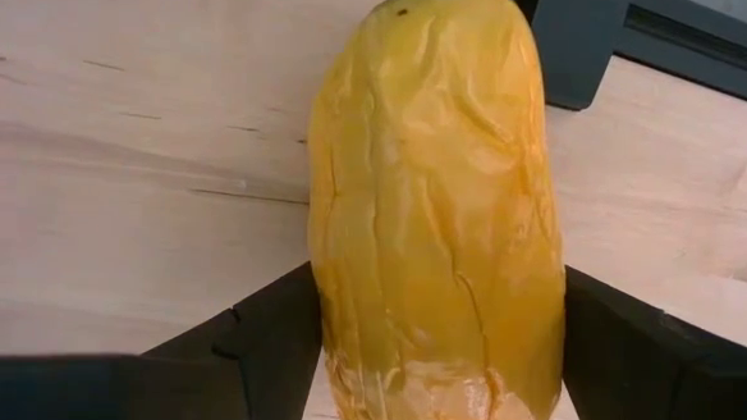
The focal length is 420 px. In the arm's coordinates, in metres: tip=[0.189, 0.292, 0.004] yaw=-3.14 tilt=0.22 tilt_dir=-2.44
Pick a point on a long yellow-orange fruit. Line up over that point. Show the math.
Long yellow-orange fruit: pixel (435, 245)
Spot straight below the gripper: (441, 274)
Error right in the image ≈ -0.010 m
Error up in the image ≈ 0.018 m
Image right, in the arm's axes = (cos(yaw), sin(yaw)) = (cos(-3.14), sin(-3.14)) = (-1.000, -0.002)
Image up, in the arm's axes = (-sin(yaw), cos(yaw)) = (0.002, -1.000)
Move = error right × image right + error up × image up = -0.010 × (-1.000, -0.002) + 0.018 × (0.002, -1.000) = (0.010, -0.018) m
New position = tip + move = (0.189, 0.292) + (0.010, -0.018) = (0.199, 0.274) m
Distance to move = √(0.010² + (-0.018)²) = 0.021 m
Already lined up (within 0.02 m)? 0.021 ≥ 0.02, so no
